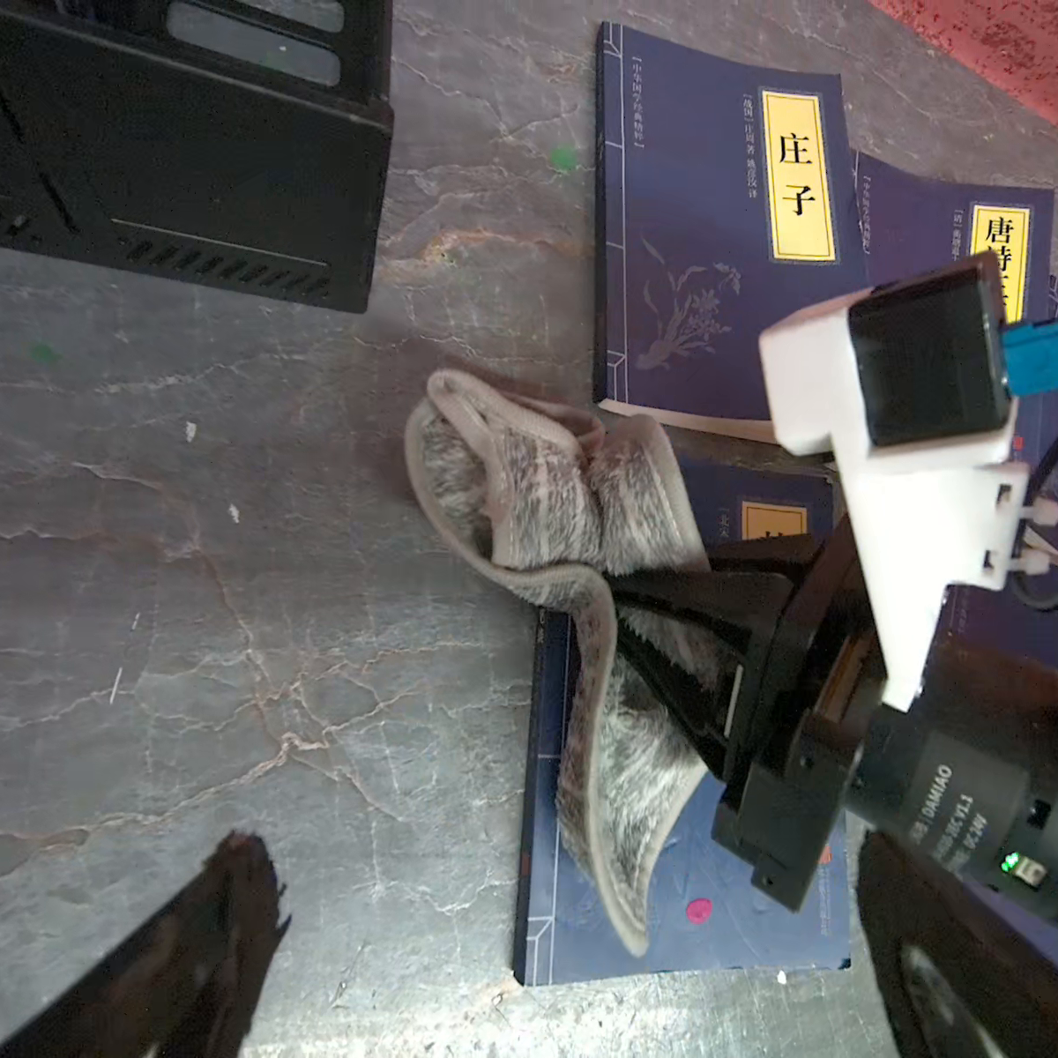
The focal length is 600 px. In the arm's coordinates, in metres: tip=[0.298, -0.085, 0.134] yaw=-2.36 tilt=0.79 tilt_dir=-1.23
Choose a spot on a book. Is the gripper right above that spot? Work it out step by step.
Book: pixel (725, 214)
Spot straight below the gripper: (429, 759)
Error right in the picture ≈ 0.126 m
Error up in the picture ≈ 0.227 m
Picture right, in the arm's axes = (cos(yaw), sin(yaw)) = (cos(-2.36), sin(-2.36)) = (-0.710, -0.704)
Picture up, in the arm's axes = (-sin(yaw), cos(yaw)) = (0.704, -0.710)
Move = error right × picture right + error up × picture up = 0.126 × (-0.710, -0.704) + 0.227 × (0.704, -0.710) = (0.070, -0.250) m
Target = tip + move = (0.298, -0.085) + (0.070, -0.250) = (0.368, -0.335) m
Length of the move = √(0.070² + (-0.250)²) = 0.260 m
Lined up (within 0.02 m)? 0.260 ≥ 0.02, so no
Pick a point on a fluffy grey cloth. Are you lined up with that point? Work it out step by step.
Fluffy grey cloth: pixel (560, 504)
Spot straight below the gripper: (429, 759)
Error right in the picture ≈ 0.031 m
Error up in the picture ≈ 0.076 m
Picture right, in the arm's axes = (cos(yaw), sin(yaw)) = (cos(-2.36), sin(-2.36)) = (-0.710, -0.704)
Picture up, in the arm's axes = (-sin(yaw), cos(yaw)) = (0.704, -0.710)
Move = error right × picture right + error up × picture up = 0.031 × (-0.710, -0.704) + 0.076 × (0.704, -0.710) = (0.031, -0.076) m
Target = tip + move = (0.298, -0.085) + (0.031, -0.076) = (0.329, -0.161) m
Length of the move = √(0.031² + (-0.076)²) = 0.082 m
Lined up (within 0.02 m)? 0.082 ≥ 0.02, so no
